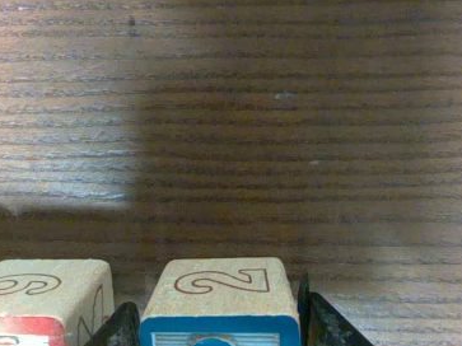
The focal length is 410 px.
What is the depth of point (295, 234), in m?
0.10
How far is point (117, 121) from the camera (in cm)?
10.0
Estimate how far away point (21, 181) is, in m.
0.10
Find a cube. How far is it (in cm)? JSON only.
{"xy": [5, 331], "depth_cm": 7.8}
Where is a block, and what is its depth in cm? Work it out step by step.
Position in the image: (220, 345)
Endpoints: (140, 337), (298, 337)
Size in pixels = 298 − 140 = 158 px
True size ≈ 2.9 cm
Distance from the camera = focal length × true size / size in pixels = 410 × 2.9 / 158 = 7.5 cm
